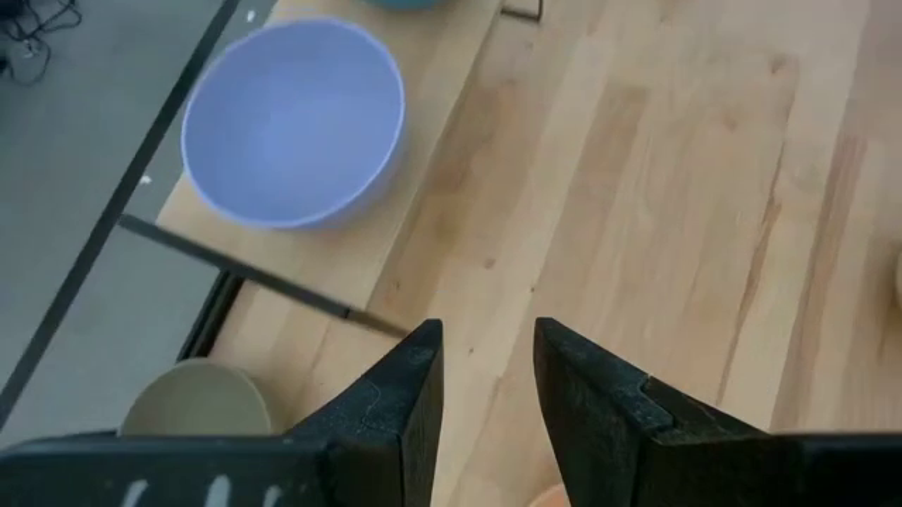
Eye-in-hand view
Vertical direction in the photo, the periwinkle bowl at [293, 120] to the olive-grey bowl at [198, 402]: down.
As viewed by the camera, the gripper fingers sit, relative to the periwinkle bowl at [293, 120], on the right.
To line the olive-grey bowl at [198, 402] up with the gripper, the robot's other arm would have to move it in this image to the right.
